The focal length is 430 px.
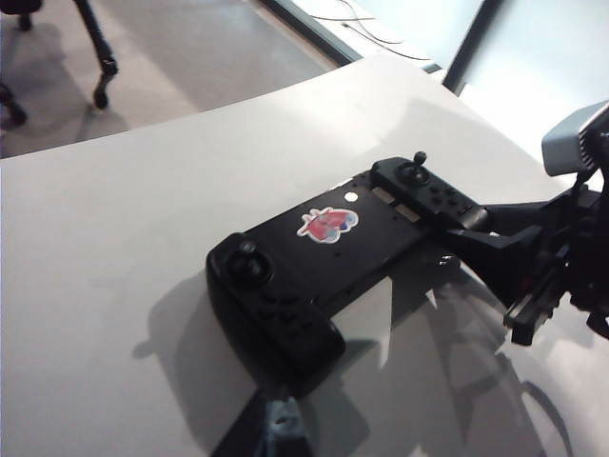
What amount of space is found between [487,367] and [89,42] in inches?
72.32

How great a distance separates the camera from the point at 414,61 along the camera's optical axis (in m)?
1.91

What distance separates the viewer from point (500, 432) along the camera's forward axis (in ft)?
0.94

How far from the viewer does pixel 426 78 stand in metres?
0.57

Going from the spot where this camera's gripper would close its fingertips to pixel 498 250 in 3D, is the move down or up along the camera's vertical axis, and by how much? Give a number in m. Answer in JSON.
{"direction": "up", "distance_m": 0.023}

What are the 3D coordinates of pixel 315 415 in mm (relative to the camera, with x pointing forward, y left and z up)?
(265, -2, -114)

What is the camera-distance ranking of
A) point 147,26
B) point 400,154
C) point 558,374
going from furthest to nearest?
point 147,26 → point 400,154 → point 558,374

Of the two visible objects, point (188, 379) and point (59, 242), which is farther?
point (59, 242)

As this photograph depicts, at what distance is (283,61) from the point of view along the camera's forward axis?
187.3 cm

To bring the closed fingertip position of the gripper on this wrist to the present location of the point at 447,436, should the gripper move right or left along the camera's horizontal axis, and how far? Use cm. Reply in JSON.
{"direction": "right", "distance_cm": 9.5}

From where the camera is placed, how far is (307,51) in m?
1.97

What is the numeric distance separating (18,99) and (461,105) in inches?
55.70

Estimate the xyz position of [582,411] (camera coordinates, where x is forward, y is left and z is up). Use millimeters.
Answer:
(309, -193, -130)

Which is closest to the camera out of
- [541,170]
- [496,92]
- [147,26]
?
[541,170]

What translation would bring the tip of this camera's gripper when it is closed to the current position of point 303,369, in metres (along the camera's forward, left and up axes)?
(0.148, -0.004, -0.041)

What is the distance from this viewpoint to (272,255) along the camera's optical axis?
0.29 metres

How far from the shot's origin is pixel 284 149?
41.3cm

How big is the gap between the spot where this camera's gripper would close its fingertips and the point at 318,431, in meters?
0.18

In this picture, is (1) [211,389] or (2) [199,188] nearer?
(1) [211,389]

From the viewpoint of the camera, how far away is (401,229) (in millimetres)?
340

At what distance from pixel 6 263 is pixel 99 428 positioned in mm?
128

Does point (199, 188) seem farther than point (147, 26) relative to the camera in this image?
No

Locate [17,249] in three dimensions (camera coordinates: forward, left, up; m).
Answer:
(0.288, 0.196, -0.013)

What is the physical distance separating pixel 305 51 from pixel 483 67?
0.88m

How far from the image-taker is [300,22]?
80.19 inches

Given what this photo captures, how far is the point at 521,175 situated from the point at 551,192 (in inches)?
1.38

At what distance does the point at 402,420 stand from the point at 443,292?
0.368ft
